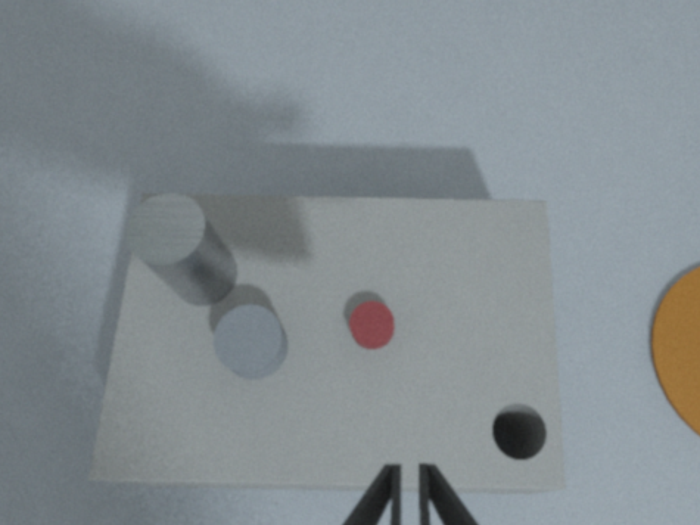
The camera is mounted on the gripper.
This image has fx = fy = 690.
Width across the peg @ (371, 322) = 17 mm
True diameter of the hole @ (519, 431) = 19 mm
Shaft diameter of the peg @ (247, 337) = 24 mm
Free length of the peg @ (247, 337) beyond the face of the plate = 15 mm
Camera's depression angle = 70°
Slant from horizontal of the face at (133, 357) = 0°
